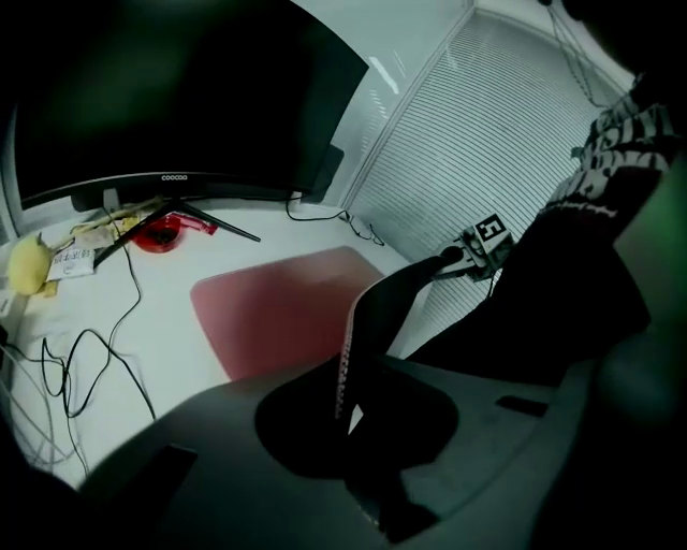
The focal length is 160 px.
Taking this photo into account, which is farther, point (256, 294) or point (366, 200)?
point (366, 200)

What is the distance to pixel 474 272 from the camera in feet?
1.010

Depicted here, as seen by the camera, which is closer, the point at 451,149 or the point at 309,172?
the point at 309,172

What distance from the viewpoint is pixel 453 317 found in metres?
0.726

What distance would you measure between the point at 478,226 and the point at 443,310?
593 millimetres

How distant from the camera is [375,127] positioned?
23.22 inches

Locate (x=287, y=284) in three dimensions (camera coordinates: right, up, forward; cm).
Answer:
(-10.9, -1.8, 28.7)

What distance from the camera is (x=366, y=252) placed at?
1.848 ft

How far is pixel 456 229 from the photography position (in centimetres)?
62.3

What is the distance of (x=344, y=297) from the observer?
0.336 m

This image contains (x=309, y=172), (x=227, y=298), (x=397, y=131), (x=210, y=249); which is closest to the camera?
(x=227, y=298)

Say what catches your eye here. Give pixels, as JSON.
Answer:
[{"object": "monitor", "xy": [183, 97]}]

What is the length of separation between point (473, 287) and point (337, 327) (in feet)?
2.346

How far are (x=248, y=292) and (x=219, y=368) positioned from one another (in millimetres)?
121

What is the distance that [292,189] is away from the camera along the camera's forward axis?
1.183 feet

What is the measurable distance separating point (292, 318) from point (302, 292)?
2.36 inches

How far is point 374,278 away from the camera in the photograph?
0.453 m

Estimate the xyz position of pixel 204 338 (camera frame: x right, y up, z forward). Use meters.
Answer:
(-0.174, -0.079, 0.153)
